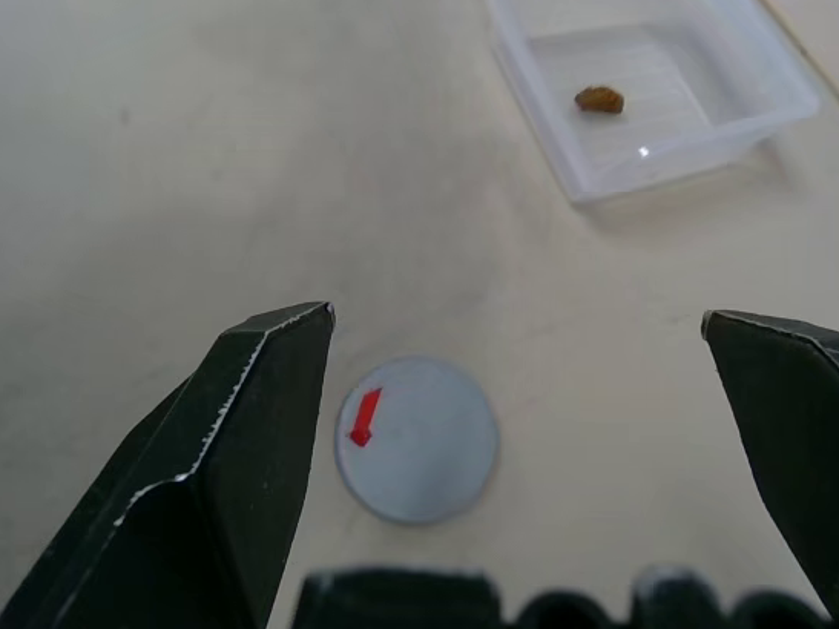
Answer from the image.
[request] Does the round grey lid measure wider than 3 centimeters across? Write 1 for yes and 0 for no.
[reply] 1
